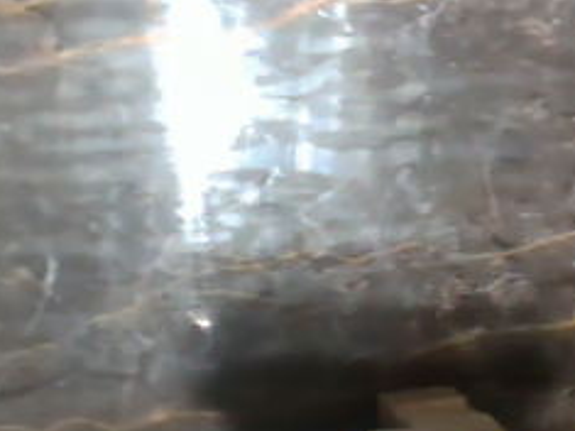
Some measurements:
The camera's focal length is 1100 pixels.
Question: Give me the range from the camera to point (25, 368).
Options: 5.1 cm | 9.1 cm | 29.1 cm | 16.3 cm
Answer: 29.1 cm

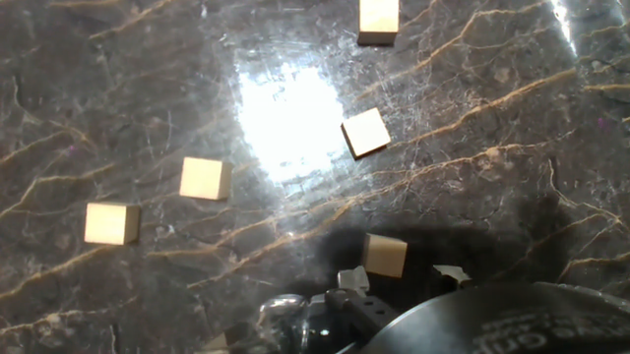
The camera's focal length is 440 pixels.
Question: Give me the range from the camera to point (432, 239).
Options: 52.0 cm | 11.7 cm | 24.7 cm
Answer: 24.7 cm

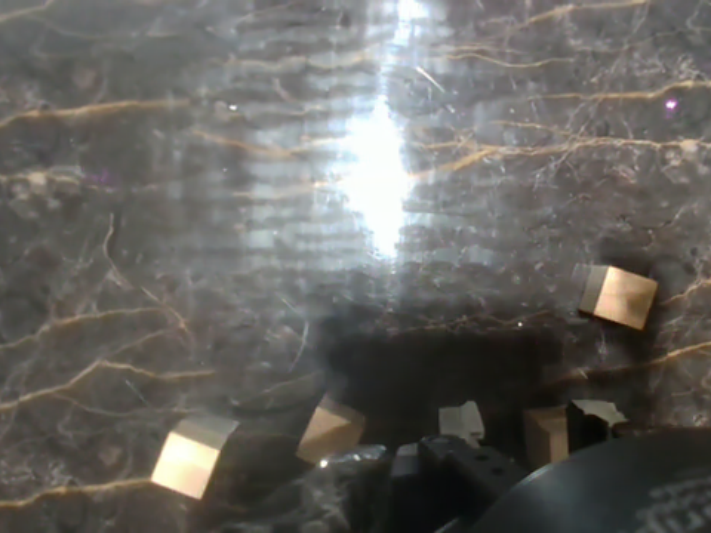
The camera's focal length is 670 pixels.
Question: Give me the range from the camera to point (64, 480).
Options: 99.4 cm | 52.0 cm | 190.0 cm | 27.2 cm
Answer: 27.2 cm

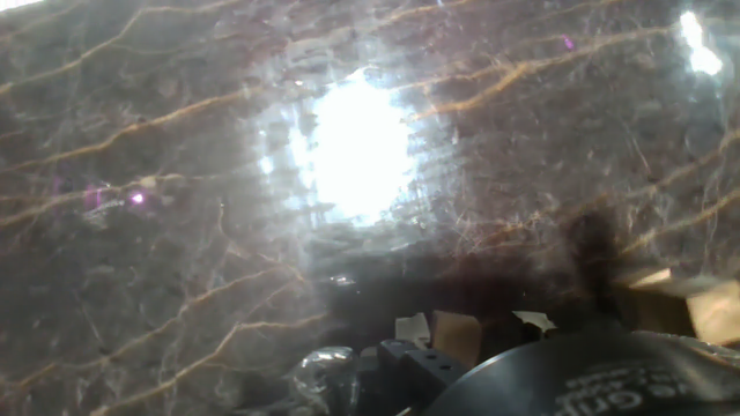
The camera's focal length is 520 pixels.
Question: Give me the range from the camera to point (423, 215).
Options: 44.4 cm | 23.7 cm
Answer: 23.7 cm

